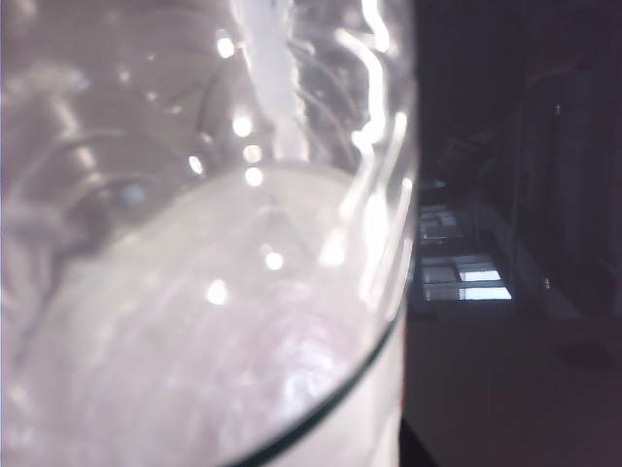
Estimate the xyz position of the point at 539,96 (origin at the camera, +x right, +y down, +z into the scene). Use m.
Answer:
(0.229, -0.138, 0.455)

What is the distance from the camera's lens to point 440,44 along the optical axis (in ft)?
1.51

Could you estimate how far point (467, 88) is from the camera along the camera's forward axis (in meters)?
0.47

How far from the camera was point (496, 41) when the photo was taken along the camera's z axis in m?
0.45

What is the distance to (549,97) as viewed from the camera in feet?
1.49

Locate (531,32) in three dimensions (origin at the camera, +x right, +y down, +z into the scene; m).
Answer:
(0.214, -0.199, 0.443)

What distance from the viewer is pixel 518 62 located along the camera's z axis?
1.481 ft

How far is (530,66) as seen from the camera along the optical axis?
0.45 meters

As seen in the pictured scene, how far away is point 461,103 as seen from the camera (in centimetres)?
47.5

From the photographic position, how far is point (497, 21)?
1.466 feet

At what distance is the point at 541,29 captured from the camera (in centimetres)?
43.9

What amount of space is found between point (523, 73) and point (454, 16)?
0.09 m

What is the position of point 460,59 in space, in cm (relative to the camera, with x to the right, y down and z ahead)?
(14.9, -17.9, 46.2)
